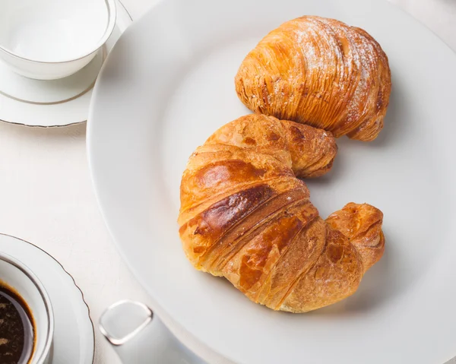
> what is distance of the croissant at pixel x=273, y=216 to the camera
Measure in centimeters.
52.2
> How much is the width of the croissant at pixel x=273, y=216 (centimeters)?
11.1
